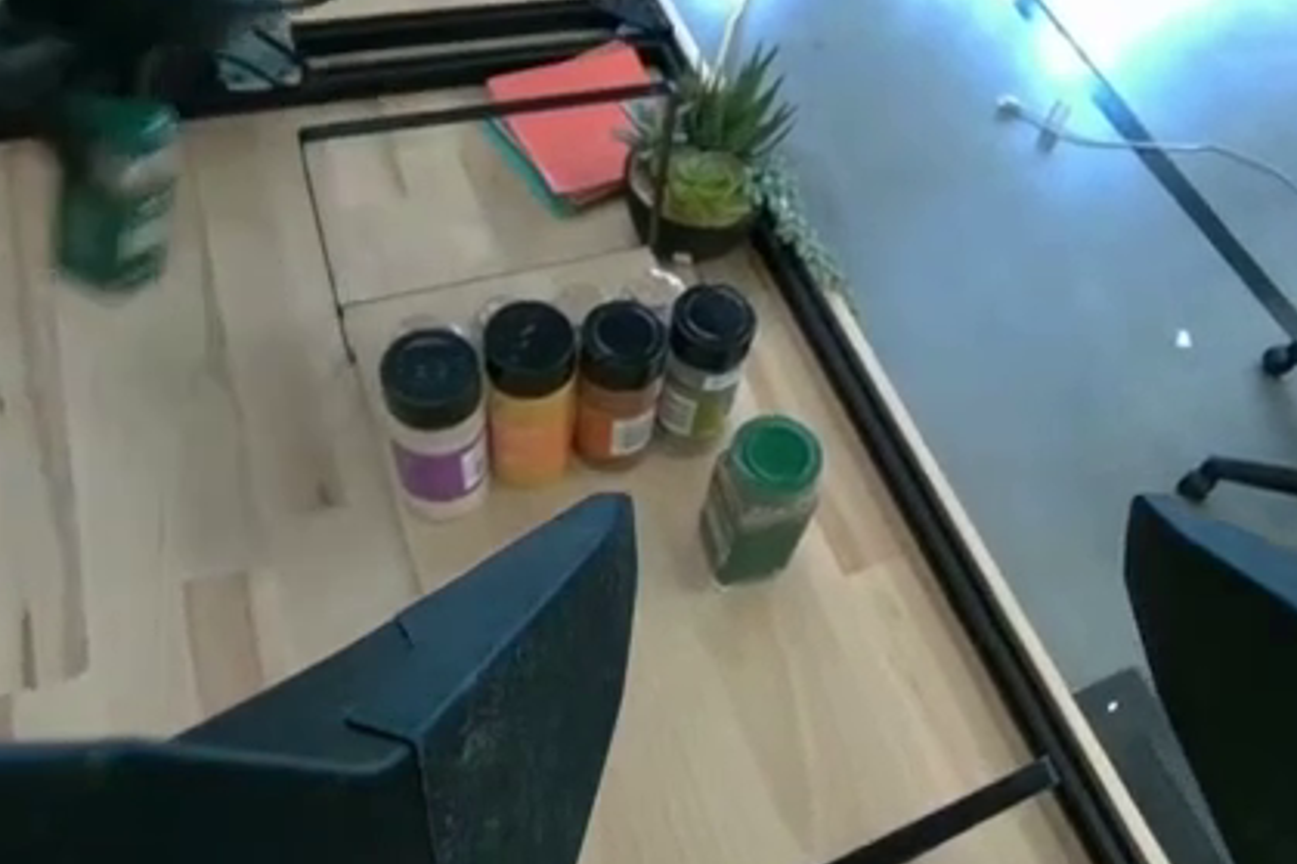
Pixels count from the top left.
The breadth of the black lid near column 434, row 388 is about 4.3 cm.
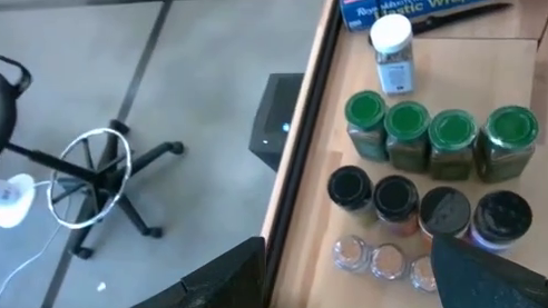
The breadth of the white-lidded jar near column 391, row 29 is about 4.0 cm.
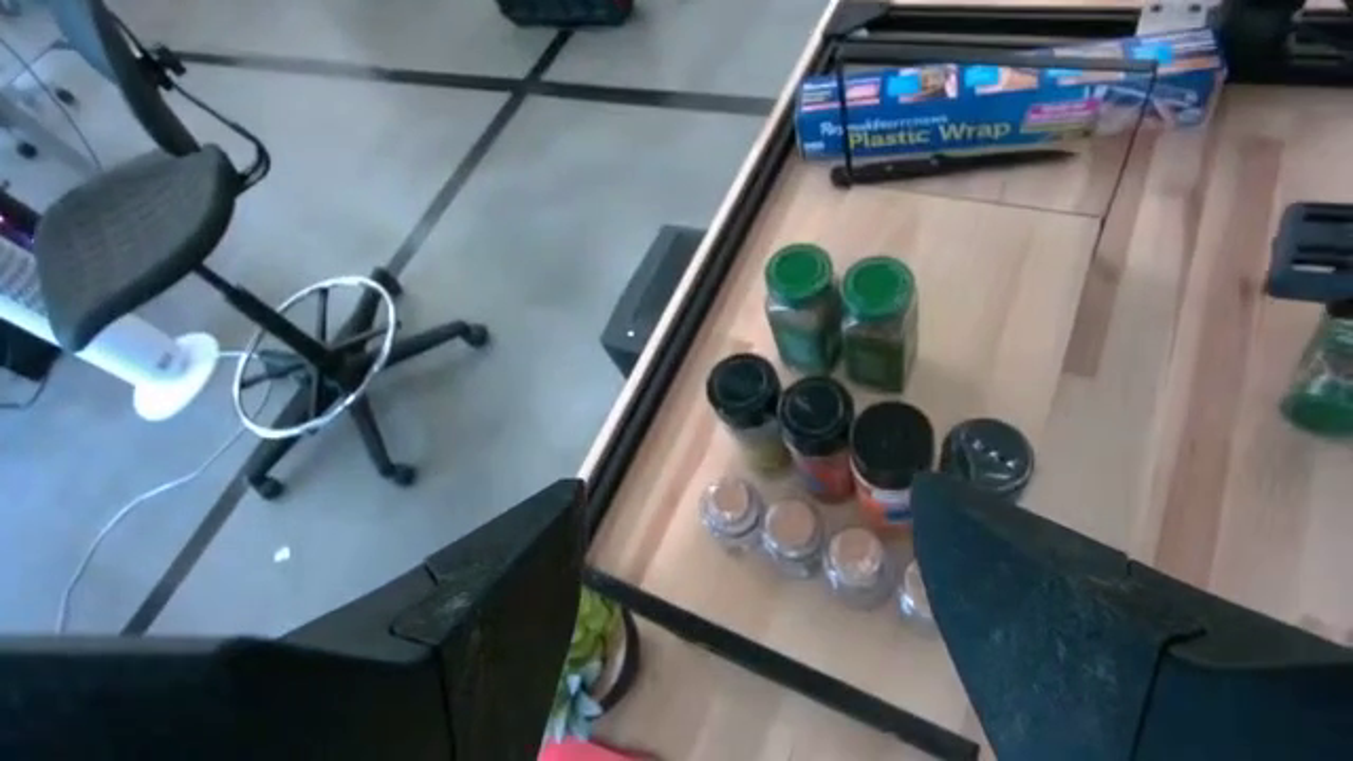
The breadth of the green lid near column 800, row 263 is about 4.2 cm.
